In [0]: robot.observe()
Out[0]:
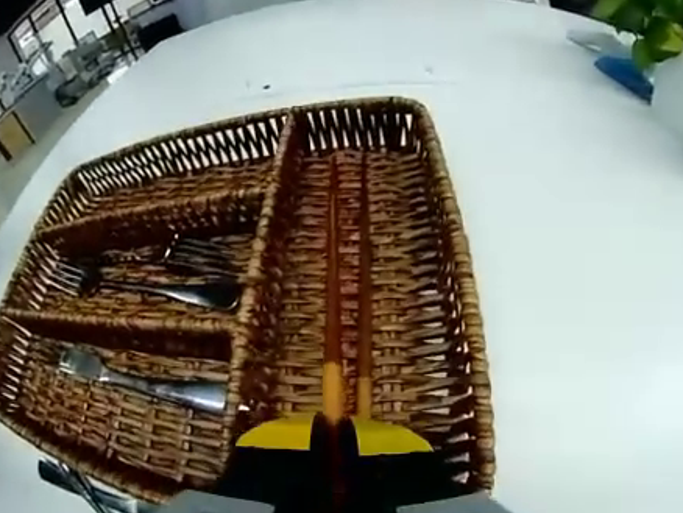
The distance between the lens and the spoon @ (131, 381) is one hundred sixty-seven millimetres.
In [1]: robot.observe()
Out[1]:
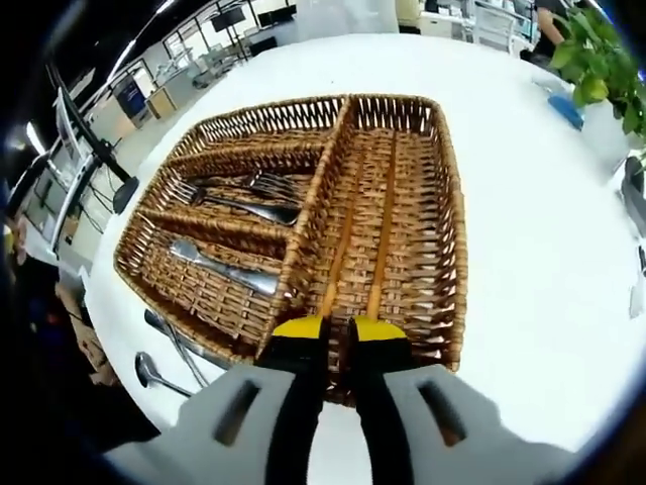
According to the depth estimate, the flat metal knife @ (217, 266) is one hundred seventy-six millimetres from the camera.
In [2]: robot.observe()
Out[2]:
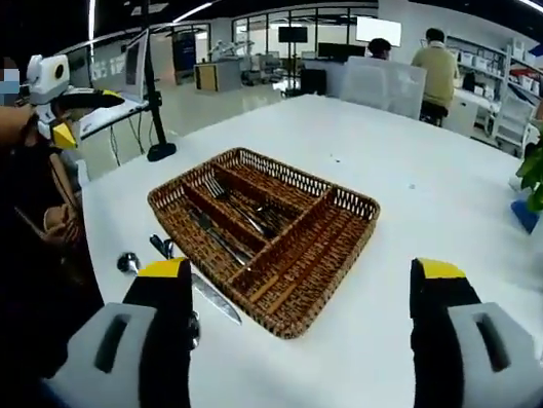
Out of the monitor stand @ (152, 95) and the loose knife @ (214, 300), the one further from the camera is the monitor stand.
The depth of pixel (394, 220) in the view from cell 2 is three hundred sixty-three millimetres.
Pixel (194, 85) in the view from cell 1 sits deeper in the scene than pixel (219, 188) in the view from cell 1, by three thousand fifty millimetres.
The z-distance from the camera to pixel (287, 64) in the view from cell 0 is four hundred four millimetres.
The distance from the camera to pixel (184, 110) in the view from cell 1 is two thousand eight hundred eighty-two millimetres.
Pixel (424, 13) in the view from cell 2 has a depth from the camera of two thousand two hundred sixty-four millimetres.
